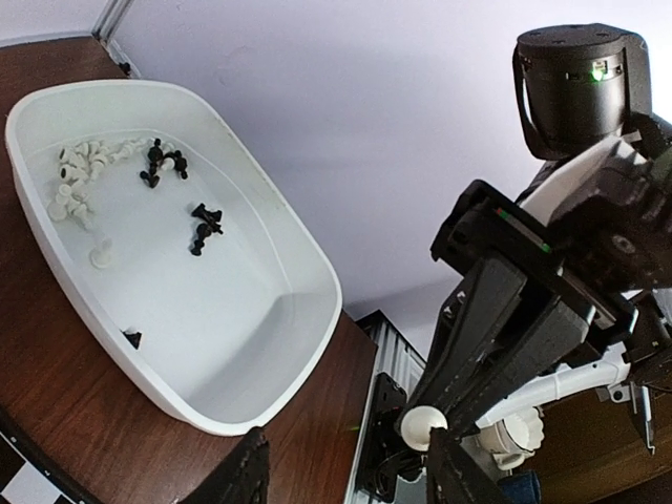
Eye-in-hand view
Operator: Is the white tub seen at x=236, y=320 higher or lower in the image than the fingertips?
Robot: higher
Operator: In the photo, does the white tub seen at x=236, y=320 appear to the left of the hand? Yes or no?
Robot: yes
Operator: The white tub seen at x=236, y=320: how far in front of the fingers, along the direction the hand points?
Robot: 9.9 in
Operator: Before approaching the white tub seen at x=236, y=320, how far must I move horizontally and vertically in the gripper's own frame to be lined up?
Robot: left 4.9 in, then down 5.0 in
